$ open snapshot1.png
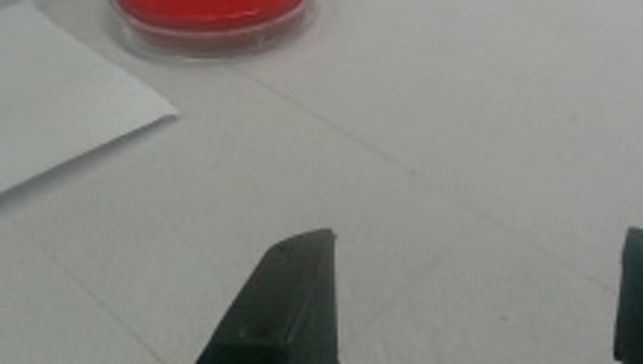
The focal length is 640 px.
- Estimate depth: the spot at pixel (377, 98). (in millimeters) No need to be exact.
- Around 229mm.
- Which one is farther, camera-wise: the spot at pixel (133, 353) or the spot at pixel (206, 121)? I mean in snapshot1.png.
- The spot at pixel (206, 121).
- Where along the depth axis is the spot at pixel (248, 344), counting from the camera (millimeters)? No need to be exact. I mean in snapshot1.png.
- Around 70mm.
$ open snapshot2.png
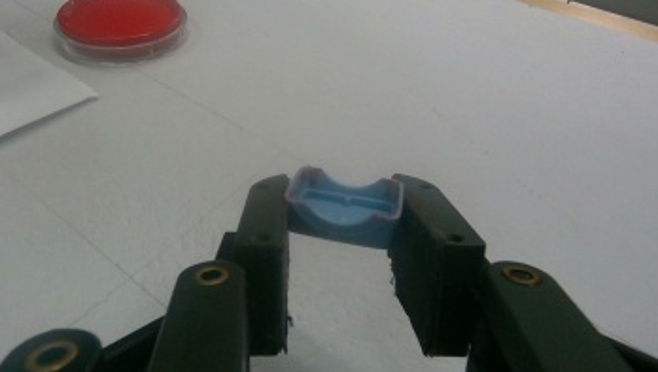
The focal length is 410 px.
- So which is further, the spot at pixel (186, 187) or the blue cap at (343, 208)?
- The spot at pixel (186, 187).
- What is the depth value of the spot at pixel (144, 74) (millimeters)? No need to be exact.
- Around 236mm.
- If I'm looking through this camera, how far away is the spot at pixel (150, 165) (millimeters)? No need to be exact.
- Around 187mm.
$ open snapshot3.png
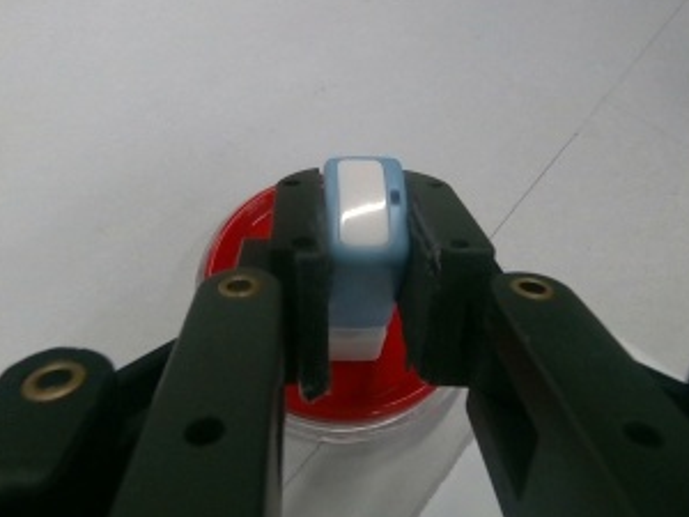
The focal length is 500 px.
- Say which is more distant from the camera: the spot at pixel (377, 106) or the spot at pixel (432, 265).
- The spot at pixel (377, 106).
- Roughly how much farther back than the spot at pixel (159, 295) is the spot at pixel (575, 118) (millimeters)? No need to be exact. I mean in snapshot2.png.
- Around 112mm.
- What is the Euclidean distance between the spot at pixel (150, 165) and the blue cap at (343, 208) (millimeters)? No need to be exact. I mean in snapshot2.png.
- Around 136mm.
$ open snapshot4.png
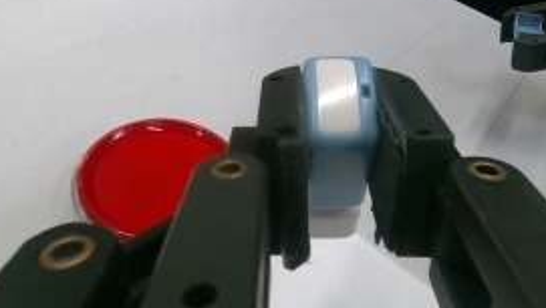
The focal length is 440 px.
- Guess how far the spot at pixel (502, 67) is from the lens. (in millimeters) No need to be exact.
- Around 378mm.
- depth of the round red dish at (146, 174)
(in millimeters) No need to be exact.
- Around 211mm.
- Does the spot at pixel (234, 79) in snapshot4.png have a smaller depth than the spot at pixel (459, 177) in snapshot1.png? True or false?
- False.
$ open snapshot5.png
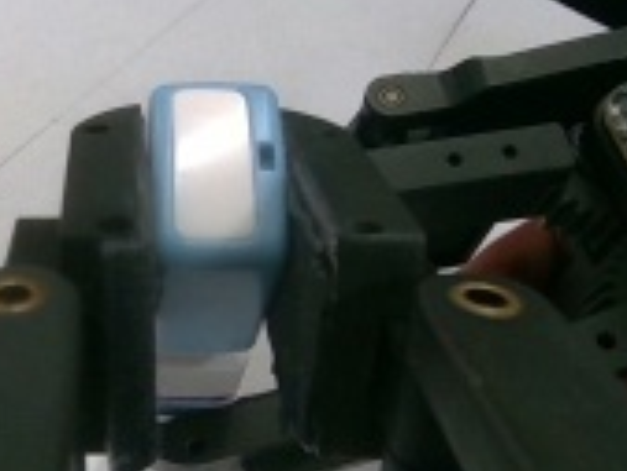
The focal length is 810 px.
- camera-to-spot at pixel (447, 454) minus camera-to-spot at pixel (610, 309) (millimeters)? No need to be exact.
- Around -67mm.
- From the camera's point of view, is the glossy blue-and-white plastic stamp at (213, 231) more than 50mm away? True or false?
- True.
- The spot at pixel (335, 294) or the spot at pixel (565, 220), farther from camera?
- The spot at pixel (565, 220).
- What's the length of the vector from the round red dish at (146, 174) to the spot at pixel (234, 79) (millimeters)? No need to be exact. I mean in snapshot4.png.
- Around 106mm.
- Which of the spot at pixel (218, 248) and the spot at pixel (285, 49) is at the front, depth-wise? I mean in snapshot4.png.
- The spot at pixel (218, 248).
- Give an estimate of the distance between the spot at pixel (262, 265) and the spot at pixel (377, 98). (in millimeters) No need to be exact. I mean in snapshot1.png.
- Around 147mm.
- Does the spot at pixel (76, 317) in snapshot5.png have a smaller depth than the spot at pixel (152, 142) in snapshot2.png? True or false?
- True.
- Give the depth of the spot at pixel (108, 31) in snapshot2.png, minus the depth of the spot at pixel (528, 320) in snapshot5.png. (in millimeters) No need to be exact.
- 157mm.
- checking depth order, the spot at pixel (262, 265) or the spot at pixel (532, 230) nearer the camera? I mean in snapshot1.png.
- The spot at pixel (262, 265).
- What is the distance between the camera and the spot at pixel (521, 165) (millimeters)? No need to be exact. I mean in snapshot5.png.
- Around 157mm.
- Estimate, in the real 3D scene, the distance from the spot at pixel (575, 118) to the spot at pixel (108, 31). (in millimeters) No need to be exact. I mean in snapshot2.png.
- Around 286mm.
